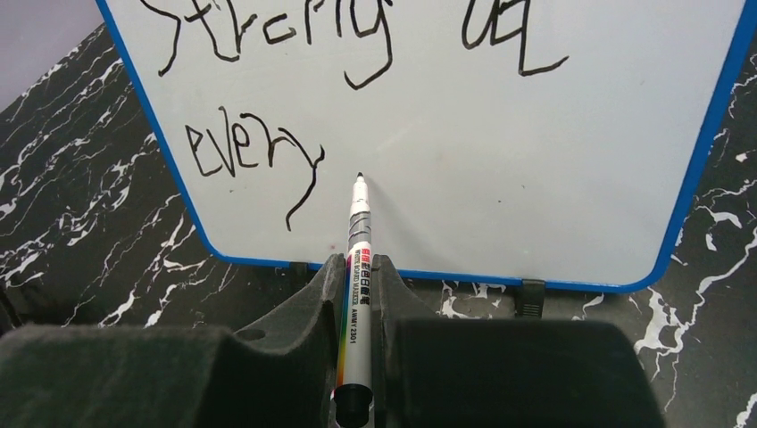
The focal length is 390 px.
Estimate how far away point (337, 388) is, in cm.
9.2
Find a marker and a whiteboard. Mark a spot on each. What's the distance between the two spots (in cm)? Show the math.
Marker: at (353, 394), depth ≈ 8.9 cm
Whiteboard: at (521, 115), depth ≈ 17.9 cm
Difference in the image plane ≈ 11.4 cm
Depth difference = 17.9 - 8.9 = 9.0 cm
Straight-line distance = √(difference in the image plane² + depth difference²) = √(11.4² + 9.0²) = 14.5 cm
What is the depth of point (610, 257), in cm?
20.9
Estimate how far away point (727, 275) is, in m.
0.231
